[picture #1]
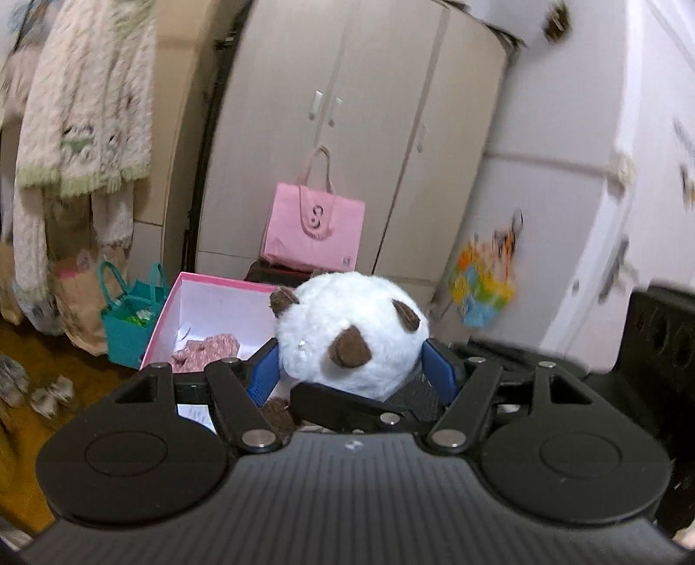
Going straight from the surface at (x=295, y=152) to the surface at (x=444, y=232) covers 709 mm.
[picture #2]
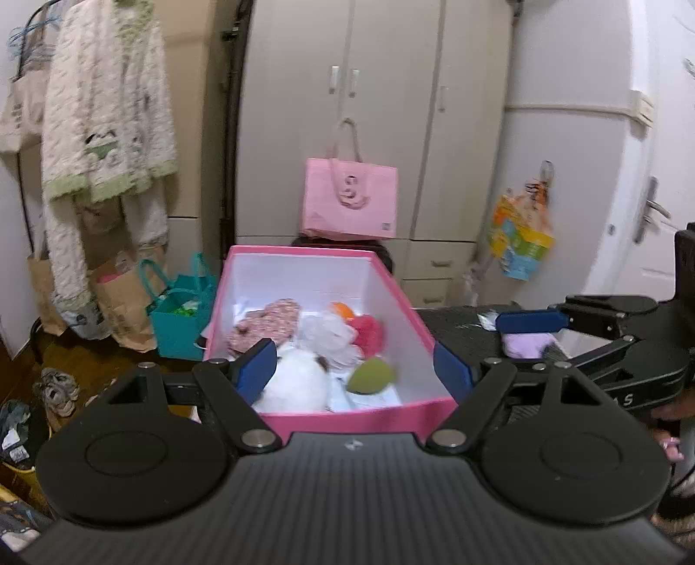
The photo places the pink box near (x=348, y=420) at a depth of 209 mm.
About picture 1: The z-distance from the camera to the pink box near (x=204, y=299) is 418 mm.
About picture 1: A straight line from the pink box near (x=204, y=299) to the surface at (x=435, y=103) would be 1107 mm long.
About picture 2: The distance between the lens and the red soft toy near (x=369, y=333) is 405 mm.
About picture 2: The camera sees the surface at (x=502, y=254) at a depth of 1071 mm.
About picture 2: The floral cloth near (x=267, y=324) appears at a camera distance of 355 mm.
